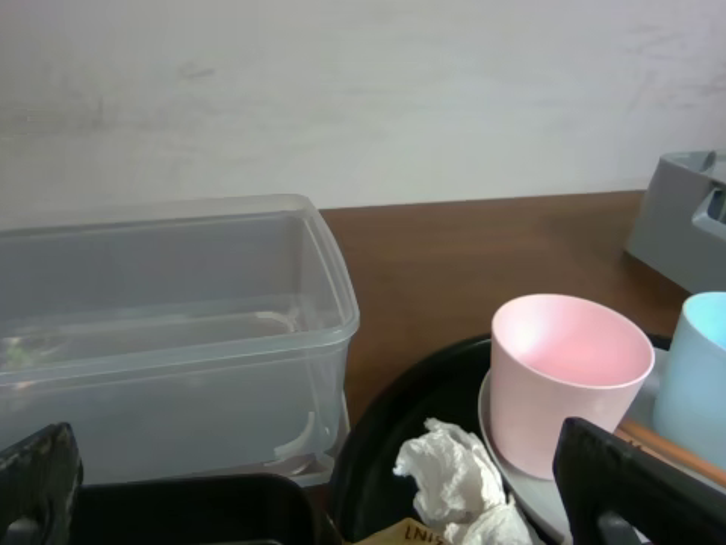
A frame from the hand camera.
Fingertips to the pink cup at column 570, row 350: how far? I need it in mm. No need to be exact.
242 millimetres
Where is the white napkin at column 466, row 507 relative to my fingertips, in my own frame? I need it in mm. No need to be exact.
72 millimetres to the right / 137 millimetres down / 94 millimetres forward
Side offset from my fingertips to the round black tray at column 433, row 392? I need it in mm. No need to be exact.
77 millimetres to the right
Determine the axial distance between the fingertips and the round black tray at column 433, row 392. I need it in mm. No need to be exact.
197 millimetres
